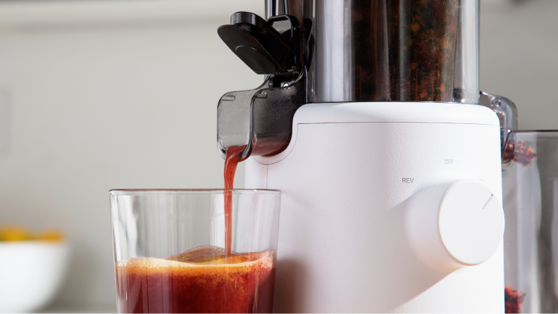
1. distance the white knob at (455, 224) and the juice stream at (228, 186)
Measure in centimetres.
Just about 12.0 cm.
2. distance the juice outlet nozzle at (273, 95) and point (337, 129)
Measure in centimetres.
Just about 4.1 cm.
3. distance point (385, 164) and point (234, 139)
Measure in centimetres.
Just about 8.1 cm.
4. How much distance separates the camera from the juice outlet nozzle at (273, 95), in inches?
About 15.2 in.
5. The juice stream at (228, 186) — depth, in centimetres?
That's 39.4 cm.
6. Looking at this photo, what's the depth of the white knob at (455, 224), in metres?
0.349 m from the camera.
